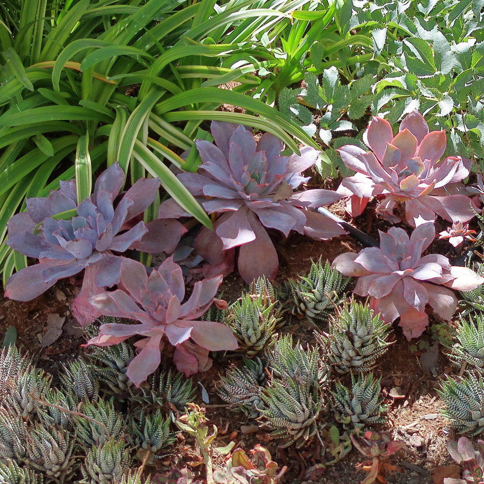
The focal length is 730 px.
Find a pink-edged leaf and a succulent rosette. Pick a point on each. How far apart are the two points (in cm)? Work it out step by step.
Pink-edged leaf: at (258, 255), depth ~ 115.6 cm
Succulent rosette: at (252, 198), depth ~ 114.2 cm
Difference in the image plane ~ 9.0 cm
Depth difference = 115.6 - 114.2 = 1.4 cm
Distance = sqrt(difference in the image plane**2 + depth difference**2) = sqrt(9.0**2 + 1.4**2) = 9.1 cm
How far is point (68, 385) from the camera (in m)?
1.052
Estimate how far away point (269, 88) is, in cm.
136.8
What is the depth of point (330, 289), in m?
1.114
